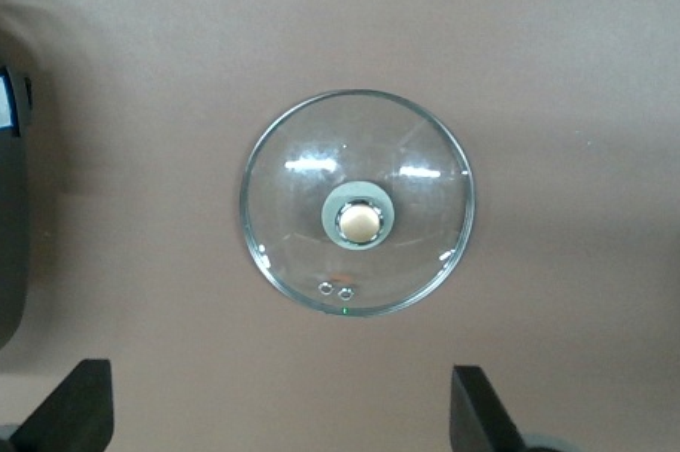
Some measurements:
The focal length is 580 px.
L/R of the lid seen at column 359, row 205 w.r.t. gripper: right
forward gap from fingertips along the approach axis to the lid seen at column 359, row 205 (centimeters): 38.0
